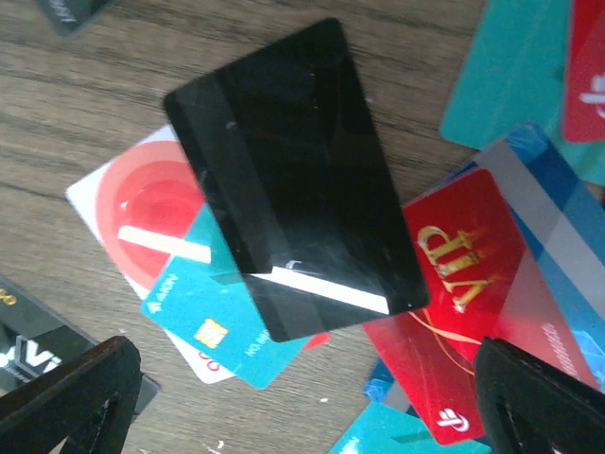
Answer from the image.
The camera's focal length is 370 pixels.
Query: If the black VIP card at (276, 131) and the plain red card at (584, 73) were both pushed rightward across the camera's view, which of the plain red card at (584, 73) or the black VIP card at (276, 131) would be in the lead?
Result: the plain red card
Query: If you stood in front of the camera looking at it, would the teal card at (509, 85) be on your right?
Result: no
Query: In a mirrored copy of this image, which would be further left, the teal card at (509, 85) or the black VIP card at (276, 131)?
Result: the teal card
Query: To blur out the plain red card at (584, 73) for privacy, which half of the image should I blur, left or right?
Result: right
